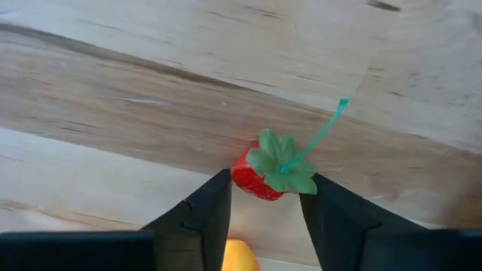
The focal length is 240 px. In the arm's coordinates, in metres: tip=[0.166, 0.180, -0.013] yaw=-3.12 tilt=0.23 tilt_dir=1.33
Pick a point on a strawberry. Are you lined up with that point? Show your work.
Strawberry: at (260, 175)
Where the gripper would land: (269, 176)
Offset right in the image ≈ -0.005 m
Offset up in the image ≈ 0.016 m
Image right, in the arm's axes = (cos(yaw), sin(yaw)) = (cos(-3.12), sin(-3.12)) = (-1.000, -0.022)
Image up, in the arm's axes = (-sin(yaw), cos(yaw)) = (0.022, -1.000)
Move = offset right × image right + offset up × image up = -0.005 × (-1.000, -0.022) + 0.016 × (0.022, -1.000) = (0.005, -0.016) m
Goal = tip + move = (0.166, 0.180) + (0.005, -0.016) = (0.171, 0.164) m
Distance to move = √(0.005² + (-0.016)²) = 0.017 m
Lined up (within 0.02 m)? 0.017 < 0.02, so yes
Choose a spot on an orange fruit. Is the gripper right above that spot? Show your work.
Orange fruit: at (236, 258)
Where the gripper would land: (269, 176)
Offset right in the image ≈ -0.014 m
Offset up in the image ≈ -0.039 m
Image right, in the arm's axes = (cos(yaw), sin(yaw)) = (cos(-3.12), sin(-3.12)) = (-1.000, -0.022)
Image up, in the arm's axes = (-sin(yaw), cos(yaw)) = (0.022, -1.000)
Move = offset right × image right + offset up × image up = -0.014 × (-1.000, -0.022) + (-0.039) × (0.022, -1.000) = (0.013, 0.039) m
Goal = tip + move = (0.166, 0.180) + (0.013, 0.039) = (0.179, 0.219) m
Distance to move = √(0.013² + 0.039²) = 0.041 m
Lined up (within 0.02 m)? 0.041 ≥ 0.02, so no
